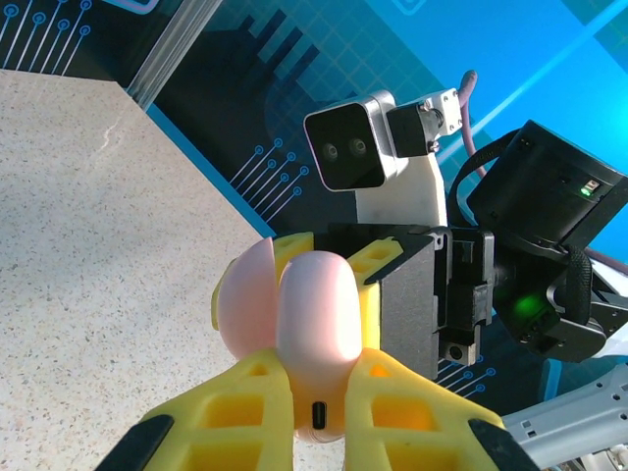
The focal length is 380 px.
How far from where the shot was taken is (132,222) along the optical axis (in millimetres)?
508

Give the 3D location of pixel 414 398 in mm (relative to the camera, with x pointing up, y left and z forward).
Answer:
(-30, -19, 70)

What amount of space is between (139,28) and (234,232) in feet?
1.266

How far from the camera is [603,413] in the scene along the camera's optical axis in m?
0.385

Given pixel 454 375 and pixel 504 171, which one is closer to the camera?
pixel 504 171

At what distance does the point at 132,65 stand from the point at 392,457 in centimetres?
82.0

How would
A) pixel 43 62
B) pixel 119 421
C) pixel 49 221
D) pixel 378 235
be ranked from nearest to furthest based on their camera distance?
pixel 378 235 → pixel 119 421 → pixel 49 221 → pixel 43 62

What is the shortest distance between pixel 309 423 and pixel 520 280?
209 millimetres

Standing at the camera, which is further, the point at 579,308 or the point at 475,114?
the point at 475,114

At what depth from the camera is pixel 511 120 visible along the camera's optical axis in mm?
613

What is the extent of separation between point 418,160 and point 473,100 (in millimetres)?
522

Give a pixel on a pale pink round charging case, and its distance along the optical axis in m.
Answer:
(314, 314), 0.085 m

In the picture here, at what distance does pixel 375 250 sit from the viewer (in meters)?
0.151

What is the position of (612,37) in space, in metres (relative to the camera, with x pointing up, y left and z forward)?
(0.284, -0.431, 0.546)

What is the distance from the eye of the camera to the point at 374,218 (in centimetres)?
20.7

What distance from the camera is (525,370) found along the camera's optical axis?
2.369 feet

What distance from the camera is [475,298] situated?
6.25 inches

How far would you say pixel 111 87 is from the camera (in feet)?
2.261
